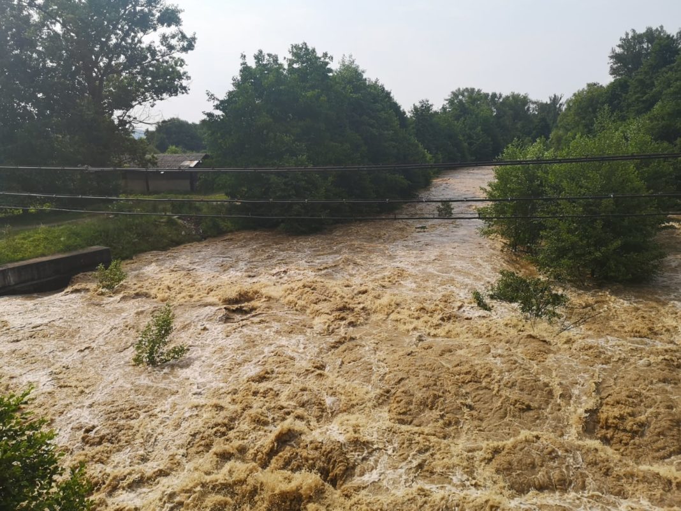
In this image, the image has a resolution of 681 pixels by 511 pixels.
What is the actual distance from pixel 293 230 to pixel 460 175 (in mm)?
31441

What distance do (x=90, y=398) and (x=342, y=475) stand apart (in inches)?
229

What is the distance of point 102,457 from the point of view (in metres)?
7.82

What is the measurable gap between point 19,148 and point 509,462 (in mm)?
25221

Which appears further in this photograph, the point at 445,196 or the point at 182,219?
the point at 445,196

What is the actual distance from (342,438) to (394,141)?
29.0 meters

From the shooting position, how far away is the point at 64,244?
1933 centimetres

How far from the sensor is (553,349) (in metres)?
10.8

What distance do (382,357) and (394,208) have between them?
70.7ft

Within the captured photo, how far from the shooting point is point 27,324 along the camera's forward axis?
13.3 metres

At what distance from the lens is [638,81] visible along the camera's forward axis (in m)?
45.0

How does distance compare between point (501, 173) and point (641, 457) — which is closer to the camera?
point (641, 457)

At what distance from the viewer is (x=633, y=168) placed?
15.2 meters

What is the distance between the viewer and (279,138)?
24172 millimetres

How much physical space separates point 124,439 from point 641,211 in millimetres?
16561

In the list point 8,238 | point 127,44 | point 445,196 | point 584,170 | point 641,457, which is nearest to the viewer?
point 641,457

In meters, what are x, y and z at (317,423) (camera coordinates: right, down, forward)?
(-0.43, 3.17, 8.52)

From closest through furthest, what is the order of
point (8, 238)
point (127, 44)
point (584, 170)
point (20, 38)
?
point (584, 170) → point (8, 238) → point (20, 38) → point (127, 44)

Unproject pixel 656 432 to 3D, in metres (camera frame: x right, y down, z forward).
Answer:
(5.48, 3.07, 7.85)

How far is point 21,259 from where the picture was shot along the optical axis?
1747 centimetres

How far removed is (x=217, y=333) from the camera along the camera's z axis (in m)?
12.4

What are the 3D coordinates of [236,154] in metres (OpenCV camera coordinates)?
(-5.70, -5.55, 24.78)

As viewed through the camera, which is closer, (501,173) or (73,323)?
(73,323)
